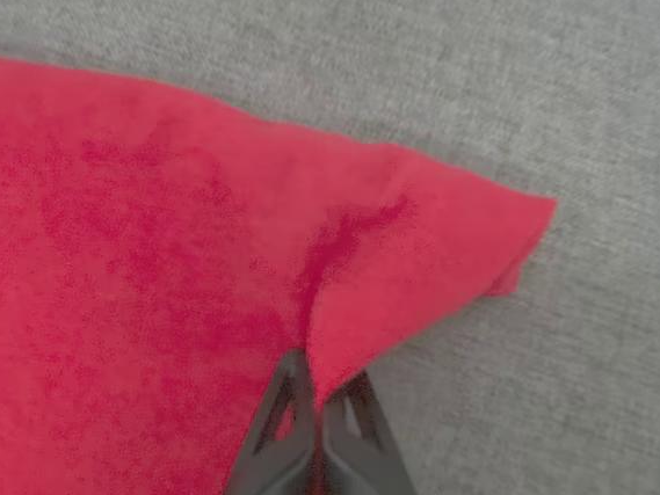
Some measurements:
What depth does the camera see the surface at (33, 39) at? A rough figure will do.
Answer: 0.14 metres
Give me the depth of the surface at (611, 288). A rough figure will do.
Answer: 0.14 metres
Less than 0.34 metres between the lens and the surface at (189, 42)?
Answer: yes
For this image, determine the depth of the surface at (117, 370). A rough figure will do.
Answer: 0.11 metres
Tell me the distance from the camera to the surface at (608, 86). A rough figure will do.
Answer: 0.15 metres
